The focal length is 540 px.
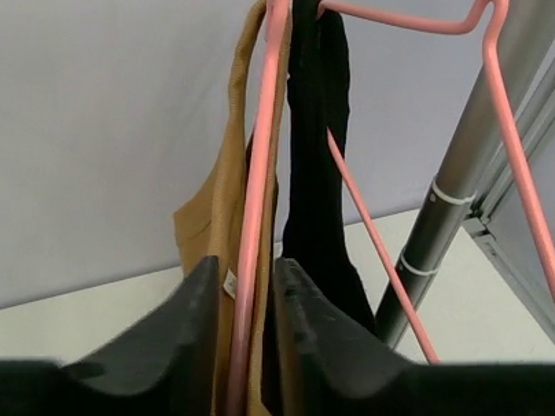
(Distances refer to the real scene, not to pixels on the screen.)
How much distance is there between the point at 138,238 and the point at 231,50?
0.220 metres

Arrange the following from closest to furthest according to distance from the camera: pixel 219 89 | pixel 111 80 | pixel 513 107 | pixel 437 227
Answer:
pixel 513 107, pixel 437 227, pixel 111 80, pixel 219 89

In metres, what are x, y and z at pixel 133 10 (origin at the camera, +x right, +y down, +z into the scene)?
(-0.095, -0.131, 0.349)

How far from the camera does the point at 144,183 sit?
474 millimetres

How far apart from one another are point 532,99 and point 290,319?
0.612m

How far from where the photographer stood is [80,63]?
36.3 cm

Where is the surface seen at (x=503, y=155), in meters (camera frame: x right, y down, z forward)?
(0.284, -0.066, 0.681)

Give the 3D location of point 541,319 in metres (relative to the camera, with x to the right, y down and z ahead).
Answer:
(0.307, 0.130, 0.631)

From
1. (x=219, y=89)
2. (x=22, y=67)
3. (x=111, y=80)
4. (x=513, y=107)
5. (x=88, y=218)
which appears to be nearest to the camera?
(x=513, y=107)

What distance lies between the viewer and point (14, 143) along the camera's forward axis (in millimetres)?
389

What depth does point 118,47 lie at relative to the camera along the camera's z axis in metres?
0.365

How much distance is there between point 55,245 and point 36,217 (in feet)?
0.144

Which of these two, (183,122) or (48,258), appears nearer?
(183,122)

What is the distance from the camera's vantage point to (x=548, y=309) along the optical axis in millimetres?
644

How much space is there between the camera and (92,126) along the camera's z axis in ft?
1.332

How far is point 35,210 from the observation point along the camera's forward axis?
1.469 feet

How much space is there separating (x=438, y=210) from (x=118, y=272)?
386mm

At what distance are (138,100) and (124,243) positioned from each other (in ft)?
0.573

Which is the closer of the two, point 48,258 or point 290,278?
point 290,278

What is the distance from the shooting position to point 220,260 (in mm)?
159

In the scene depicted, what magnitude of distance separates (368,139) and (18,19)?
346mm

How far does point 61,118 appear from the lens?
39.0 cm

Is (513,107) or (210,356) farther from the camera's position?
(513,107)
